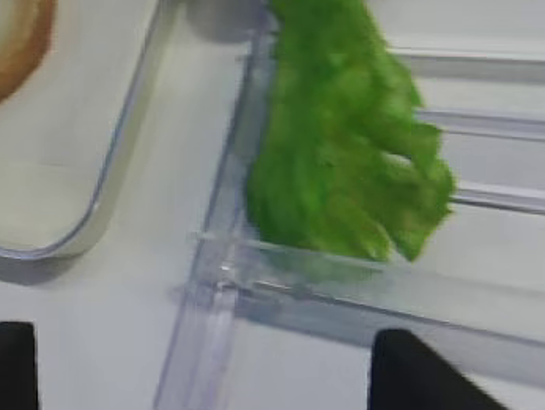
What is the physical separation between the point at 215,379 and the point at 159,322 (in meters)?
0.033

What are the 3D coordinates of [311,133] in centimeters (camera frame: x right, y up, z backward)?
(1.1, 2.2, -23.2)

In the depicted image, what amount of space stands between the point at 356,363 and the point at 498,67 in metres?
0.125

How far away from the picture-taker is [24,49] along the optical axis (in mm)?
355

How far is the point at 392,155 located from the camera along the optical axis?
241 mm

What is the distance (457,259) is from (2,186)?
20.3 cm

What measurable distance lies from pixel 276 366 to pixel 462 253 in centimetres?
7.8

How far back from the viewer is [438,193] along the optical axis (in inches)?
9.24

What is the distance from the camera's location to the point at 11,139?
355mm

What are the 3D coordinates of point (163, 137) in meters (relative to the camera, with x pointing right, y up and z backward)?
(-0.048, 0.029, -0.335)

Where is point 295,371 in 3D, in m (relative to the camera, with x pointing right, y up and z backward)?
(0.008, -0.060, -0.280)

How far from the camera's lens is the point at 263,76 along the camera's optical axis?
33.1 centimetres

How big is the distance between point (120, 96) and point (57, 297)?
0.094m

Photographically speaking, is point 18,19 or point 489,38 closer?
point 489,38

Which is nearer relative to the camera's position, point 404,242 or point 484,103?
point 404,242

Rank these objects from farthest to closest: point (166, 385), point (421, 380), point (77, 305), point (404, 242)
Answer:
1. point (77, 305)
2. point (166, 385)
3. point (404, 242)
4. point (421, 380)

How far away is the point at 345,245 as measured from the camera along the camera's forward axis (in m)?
0.265

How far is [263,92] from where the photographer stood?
1.075ft

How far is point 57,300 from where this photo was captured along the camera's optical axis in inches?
12.53

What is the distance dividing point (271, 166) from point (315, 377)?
78 mm

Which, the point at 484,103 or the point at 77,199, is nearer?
the point at 484,103

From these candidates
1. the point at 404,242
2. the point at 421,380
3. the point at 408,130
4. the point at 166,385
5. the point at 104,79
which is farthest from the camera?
the point at 104,79

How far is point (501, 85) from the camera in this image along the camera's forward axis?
0.981 feet
